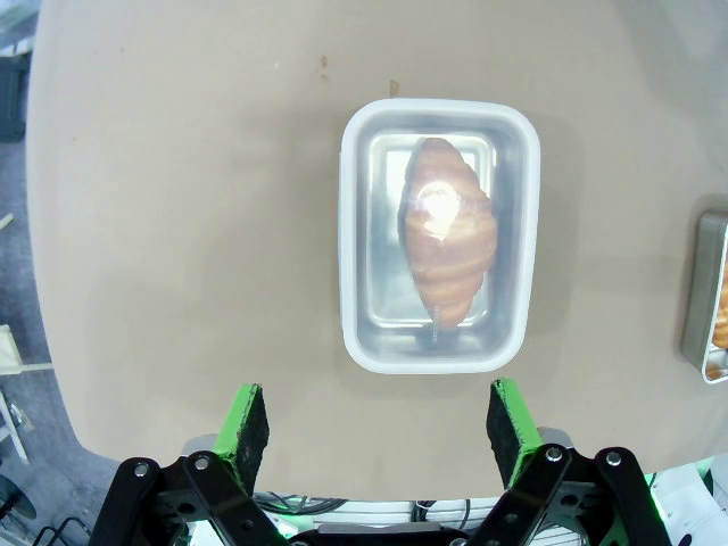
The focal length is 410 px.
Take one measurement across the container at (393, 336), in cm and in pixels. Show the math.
Actual size: about 14.0 cm
Edge pixels: (339, 234), (535, 239)
Size in the image = sqrt((535 - 339)^2 + (239 - 234)^2) = 196 px
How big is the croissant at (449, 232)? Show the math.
Actual size: about 13.4 cm
Edge pixels: (425, 140), (469, 309)
Size in the image = sqrt((469 - 425)^2 + (309 - 140)^2) = 175 px
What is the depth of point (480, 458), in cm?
38.9
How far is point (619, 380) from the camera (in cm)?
36.2
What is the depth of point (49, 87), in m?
0.29
